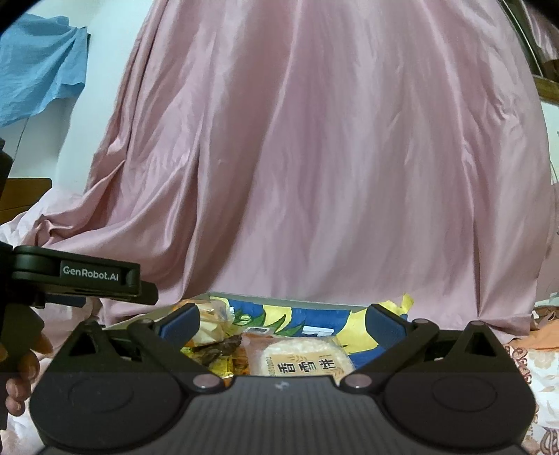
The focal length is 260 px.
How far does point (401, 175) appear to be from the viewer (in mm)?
410

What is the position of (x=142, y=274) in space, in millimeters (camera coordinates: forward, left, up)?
(448, 274, -61)

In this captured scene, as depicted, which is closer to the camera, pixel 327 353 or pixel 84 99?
pixel 327 353

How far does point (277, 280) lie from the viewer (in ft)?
1.685

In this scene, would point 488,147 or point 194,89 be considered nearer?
point 488,147

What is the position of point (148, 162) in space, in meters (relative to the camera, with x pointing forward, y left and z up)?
(0.510, 0.304, 0.183)

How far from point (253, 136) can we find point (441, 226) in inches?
16.60

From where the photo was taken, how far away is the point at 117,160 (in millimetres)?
475

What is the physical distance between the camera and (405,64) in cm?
35.6

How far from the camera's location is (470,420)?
3.3cm

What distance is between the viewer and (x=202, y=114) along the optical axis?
1.519 ft

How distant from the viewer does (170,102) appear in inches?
20.17

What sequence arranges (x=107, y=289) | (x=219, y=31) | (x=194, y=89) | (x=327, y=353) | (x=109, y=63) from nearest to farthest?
1. (x=107, y=289)
2. (x=327, y=353)
3. (x=219, y=31)
4. (x=194, y=89)
5. (x=109, y=63)

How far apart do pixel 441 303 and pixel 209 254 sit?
1.612ft

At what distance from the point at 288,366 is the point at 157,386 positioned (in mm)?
141

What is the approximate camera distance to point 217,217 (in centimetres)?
50.1

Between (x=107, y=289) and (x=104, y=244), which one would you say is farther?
(x=104, y=244)

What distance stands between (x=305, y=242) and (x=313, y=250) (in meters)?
0.022

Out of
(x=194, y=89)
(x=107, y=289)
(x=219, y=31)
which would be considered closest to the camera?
(x=107, y=289)

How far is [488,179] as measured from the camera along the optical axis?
0.374 meters

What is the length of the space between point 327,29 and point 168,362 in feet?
1.951

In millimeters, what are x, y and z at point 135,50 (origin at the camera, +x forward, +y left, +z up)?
(472, 402, 526)

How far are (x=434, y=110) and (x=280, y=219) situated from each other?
38.2 cm
